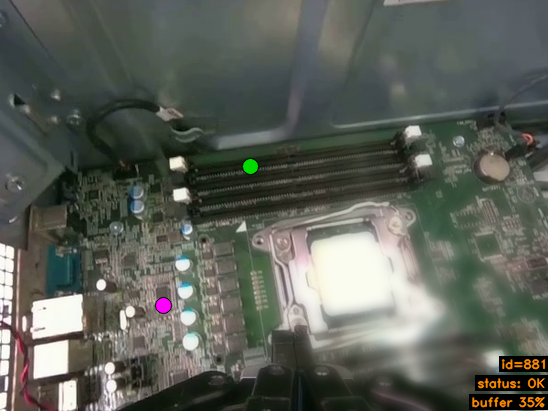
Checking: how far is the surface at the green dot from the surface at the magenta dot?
Roughly 3.8 inches

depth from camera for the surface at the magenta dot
Roughly 7.8 inches

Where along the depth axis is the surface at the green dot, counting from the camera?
Roughly 8.9 inches

